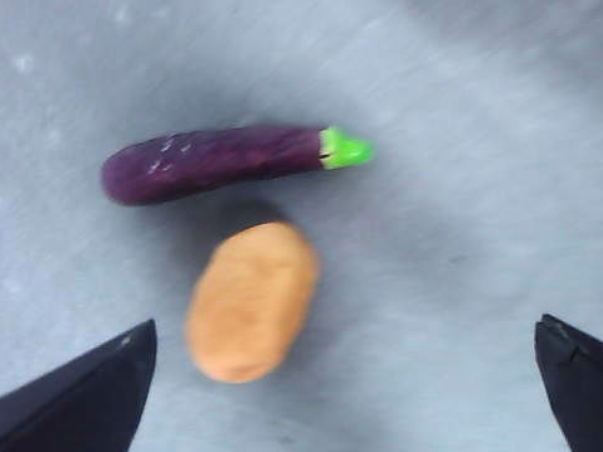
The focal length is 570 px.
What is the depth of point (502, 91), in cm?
37.1
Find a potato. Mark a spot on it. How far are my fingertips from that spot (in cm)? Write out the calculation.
Where the fingertips would meet: pixel (346, 337), depth ≈ 13.3 cm
Potato: pixel (252, 302), depth ≈ 30.2 cm
Forward = object depth − fingertip depth = 30.2 − 13.3 = 16.9 cm
Right of the fingertips ≈ -5.0 cm
Down from the fingertips ≈ 1.6 cm
Distance = √(forward² + right² + down²) = √(16.9² + (-5.0)² + 1.6²) = 17.7 cm
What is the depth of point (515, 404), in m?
0.091
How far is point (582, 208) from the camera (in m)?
0.343
